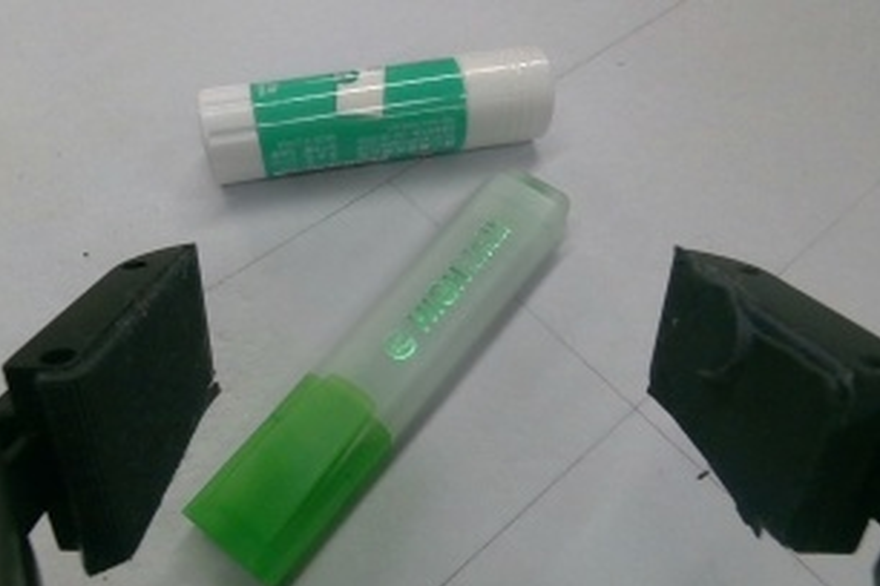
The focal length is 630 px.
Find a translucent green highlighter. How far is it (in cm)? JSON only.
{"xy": [386, 377], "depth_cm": 13.7}
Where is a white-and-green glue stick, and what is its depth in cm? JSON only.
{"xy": [378, 110], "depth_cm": 16.5}
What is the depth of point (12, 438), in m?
0.073
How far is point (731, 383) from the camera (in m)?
0.087
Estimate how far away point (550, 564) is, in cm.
13.1
